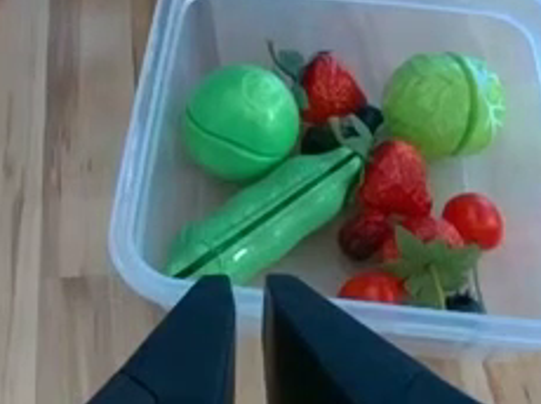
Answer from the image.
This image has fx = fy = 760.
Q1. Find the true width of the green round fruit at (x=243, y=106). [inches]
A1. Approx. 2.2 inches.

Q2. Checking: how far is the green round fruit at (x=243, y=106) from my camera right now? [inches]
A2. Approx. 14.2 inches.

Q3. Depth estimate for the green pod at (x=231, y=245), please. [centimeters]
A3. Approx. 33.0 centimeters.

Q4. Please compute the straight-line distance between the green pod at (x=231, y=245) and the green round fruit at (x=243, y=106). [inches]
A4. Approx. 2.8 inches.

